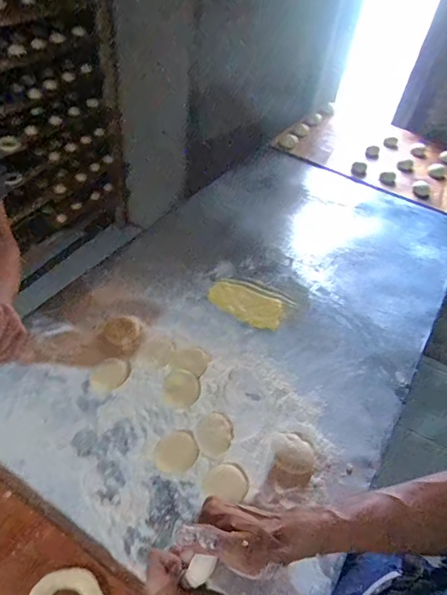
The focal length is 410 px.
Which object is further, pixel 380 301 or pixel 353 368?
pixel 380 301

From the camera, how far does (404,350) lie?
0.753 metres

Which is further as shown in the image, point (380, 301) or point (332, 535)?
point (380, 301)

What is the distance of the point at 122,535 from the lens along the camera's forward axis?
19.35 inches

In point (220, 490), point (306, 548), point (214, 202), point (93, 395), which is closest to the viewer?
point (306, 548)

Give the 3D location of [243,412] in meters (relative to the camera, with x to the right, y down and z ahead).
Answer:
(0.031, 0.182, 0.626)

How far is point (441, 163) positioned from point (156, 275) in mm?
1003

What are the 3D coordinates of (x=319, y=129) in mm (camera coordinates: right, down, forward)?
(318, -552, 1408)

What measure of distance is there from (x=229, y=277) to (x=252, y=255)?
90 mm

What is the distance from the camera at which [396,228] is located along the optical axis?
1088 millimetres

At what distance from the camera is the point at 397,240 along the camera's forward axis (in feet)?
3.388

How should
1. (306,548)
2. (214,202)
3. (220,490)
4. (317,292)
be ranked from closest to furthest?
(306,548)
(220,490)
(317,292)
(214,202)

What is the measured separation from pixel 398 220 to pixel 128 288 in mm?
753

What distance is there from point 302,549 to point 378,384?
0.396m

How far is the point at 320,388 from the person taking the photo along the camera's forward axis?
0.671 metres

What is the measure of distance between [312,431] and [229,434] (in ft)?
0.431

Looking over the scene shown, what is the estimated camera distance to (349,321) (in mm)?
781

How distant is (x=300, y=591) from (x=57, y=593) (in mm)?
281

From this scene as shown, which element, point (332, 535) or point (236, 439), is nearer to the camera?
point (332, 535)

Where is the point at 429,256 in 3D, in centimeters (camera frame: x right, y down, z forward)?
(49.3, -9.5, 99.1)

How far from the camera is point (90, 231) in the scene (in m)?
0.890

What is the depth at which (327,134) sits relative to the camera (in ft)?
4.676

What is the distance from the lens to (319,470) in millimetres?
576
